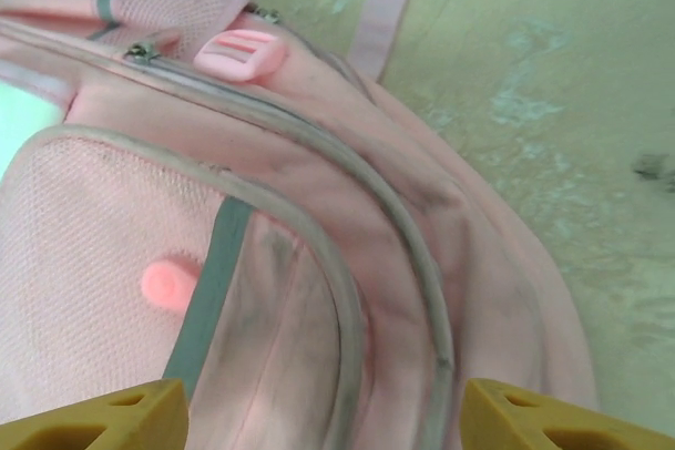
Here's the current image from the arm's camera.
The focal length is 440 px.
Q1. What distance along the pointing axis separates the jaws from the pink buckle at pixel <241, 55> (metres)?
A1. roughly 0.128 metres

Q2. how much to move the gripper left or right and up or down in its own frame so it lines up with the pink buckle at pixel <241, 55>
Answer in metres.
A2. left by 0.036 metres, up by 0.060 metres

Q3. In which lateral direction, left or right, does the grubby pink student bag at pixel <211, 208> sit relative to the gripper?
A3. left

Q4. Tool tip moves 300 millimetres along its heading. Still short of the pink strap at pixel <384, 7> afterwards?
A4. no

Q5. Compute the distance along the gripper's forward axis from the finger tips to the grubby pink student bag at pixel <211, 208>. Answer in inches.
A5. roughly 2.1 inches

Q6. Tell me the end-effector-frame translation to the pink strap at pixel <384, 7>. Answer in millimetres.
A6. right by 33 millimetres, up by 81 millimetres, forward by 219 millimetres

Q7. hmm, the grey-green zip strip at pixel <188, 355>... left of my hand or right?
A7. left

